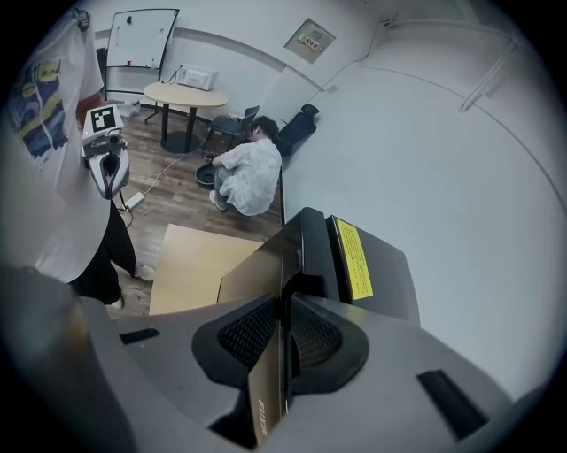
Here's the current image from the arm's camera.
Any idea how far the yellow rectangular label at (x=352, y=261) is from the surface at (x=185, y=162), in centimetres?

Approximately 197.6 cm.

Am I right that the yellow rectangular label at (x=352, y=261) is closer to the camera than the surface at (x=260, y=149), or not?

yes

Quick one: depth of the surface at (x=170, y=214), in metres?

About 1.058 m from the camera.

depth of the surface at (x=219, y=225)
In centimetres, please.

Close to 131.3 cm.

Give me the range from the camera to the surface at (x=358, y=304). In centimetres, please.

Maybe 11.3 cm.

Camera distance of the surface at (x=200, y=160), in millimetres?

Roughly 1489 mm from the viewpoint.

